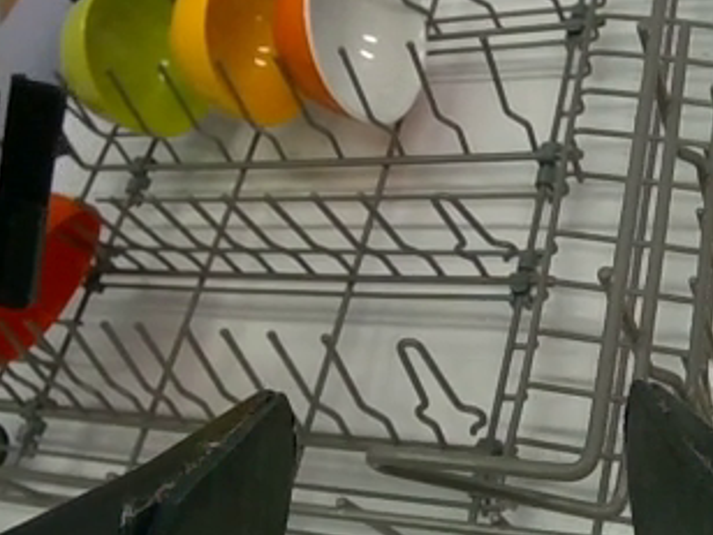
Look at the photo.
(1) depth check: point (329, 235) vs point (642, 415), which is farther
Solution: Point (329, 235).
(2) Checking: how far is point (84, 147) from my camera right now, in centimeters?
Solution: 70 cm.
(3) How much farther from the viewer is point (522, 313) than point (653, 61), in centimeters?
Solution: 18 cm.
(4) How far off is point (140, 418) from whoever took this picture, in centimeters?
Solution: 56 cm.
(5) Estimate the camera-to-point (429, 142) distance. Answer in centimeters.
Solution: 57 cm.
